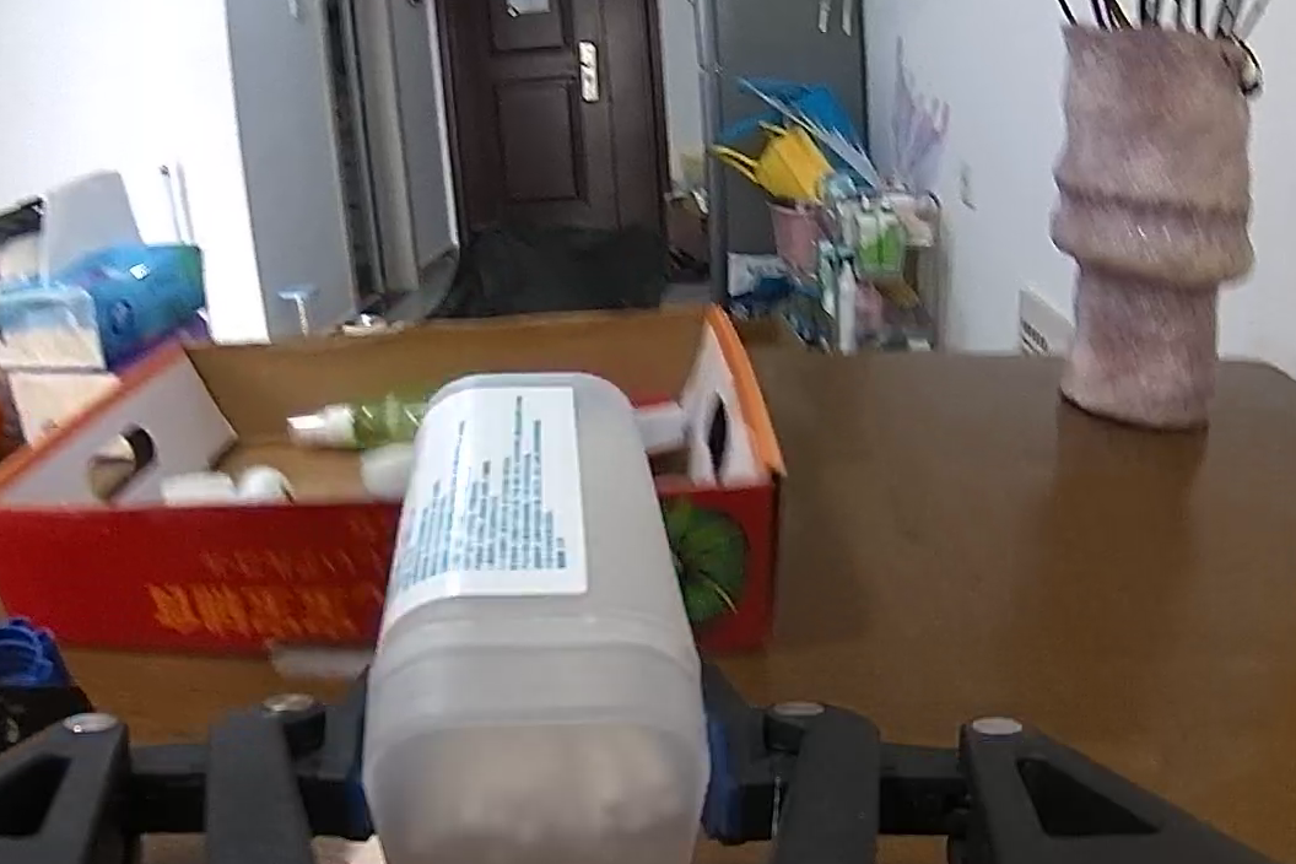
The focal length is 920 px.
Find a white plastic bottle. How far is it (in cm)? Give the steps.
Location: (535, 595)
Opposite edges: (377, 647), (695, 642)
Apparent size = √((695 − 377)² + (647 − 642)²) = 318 px
Physical size ≈ 3.6 cm
Depth = focal length × physical size / apparent size = 920 × 3.6 / 318 = 10.4 cm
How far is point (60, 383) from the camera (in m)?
0.547
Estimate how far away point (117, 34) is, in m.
2.584
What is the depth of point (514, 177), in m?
4.807
